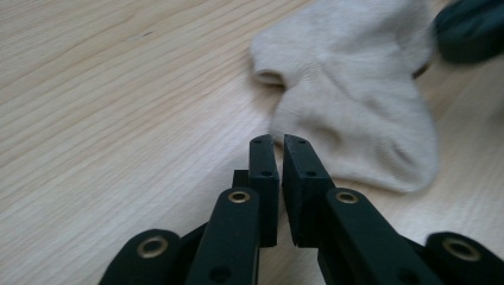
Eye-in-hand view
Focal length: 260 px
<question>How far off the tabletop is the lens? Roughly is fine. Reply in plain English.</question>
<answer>It's 109 millimetres up.</answer>
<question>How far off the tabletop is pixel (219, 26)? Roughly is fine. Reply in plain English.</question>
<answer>Its height is 0 millimetres.</answer>
